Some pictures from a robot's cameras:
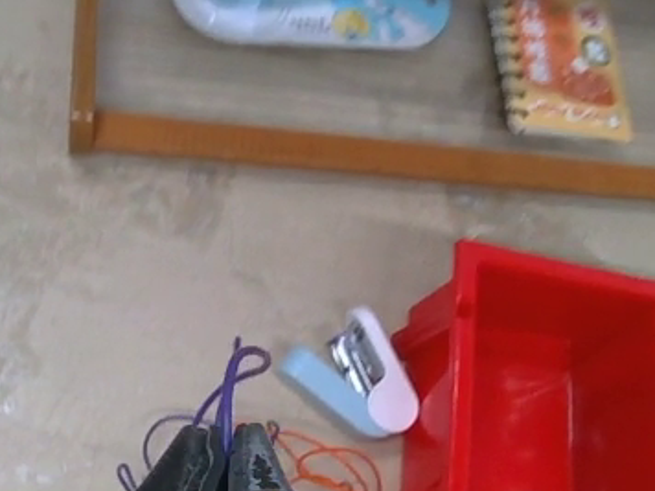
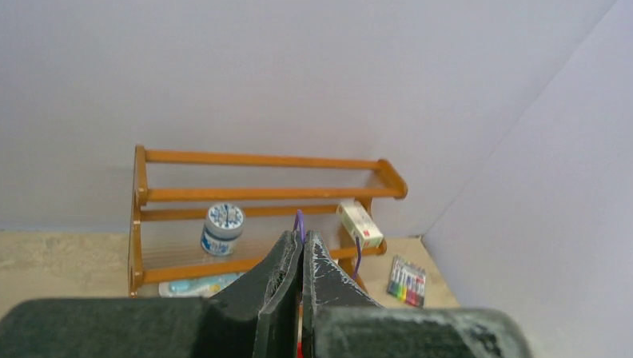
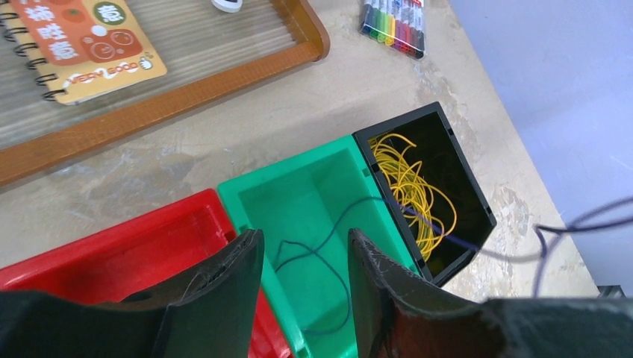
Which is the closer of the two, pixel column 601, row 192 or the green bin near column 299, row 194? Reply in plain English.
Between the green bin near column 299, row 194 and pixel column 601, row 192, the nearer to the camera turns out to be the green bin near column 299, row 194.
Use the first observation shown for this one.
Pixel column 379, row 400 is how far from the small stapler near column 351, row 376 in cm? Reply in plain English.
The real-world distance between the small stapler near column 351, row 376 and pixel column 379, row 400 is approximately 1.9 centimetres.
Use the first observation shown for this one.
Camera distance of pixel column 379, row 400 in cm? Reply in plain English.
In camera coordinates, pixel column 379, row 400 has a depth of 38.3 centimetres.
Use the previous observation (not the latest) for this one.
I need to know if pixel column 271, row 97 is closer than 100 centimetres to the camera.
Yes
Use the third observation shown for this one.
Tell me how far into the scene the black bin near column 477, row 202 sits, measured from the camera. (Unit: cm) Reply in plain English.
The z-distance from the camera to the black bin near column 477, row 202 is 32.8 centimetres.
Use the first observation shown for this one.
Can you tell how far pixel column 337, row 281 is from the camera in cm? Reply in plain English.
Relative to the camera, pixel column 337, row 281 sits at a depth of 42.8 centimetres.
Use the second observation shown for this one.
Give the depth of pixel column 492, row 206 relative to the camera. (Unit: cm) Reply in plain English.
Measured from the camera, pixel column 492, row 206 is 91.4 centimetres away.
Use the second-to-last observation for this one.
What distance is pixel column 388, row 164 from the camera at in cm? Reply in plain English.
The range from the camera to pixel column 388, row 164 is 74.5 centimetres.
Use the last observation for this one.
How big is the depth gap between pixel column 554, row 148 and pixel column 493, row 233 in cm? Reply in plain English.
The distance from the camera to pixel column 554, row 148 exceeds that to pixel column 493, row 233 by 7.8 centimetres.
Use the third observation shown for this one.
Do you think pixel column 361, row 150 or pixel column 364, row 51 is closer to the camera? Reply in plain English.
Weighing pixel column 361, row 150 against pixel column 364, row 51 for camera distance, the nearer is pixel column 361, row 150.
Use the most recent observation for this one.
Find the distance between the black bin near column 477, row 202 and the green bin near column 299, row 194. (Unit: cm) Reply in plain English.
The black bin near column 477, row 202 and the green bin near column 299, row 194 are 18.2 centimetres apart.
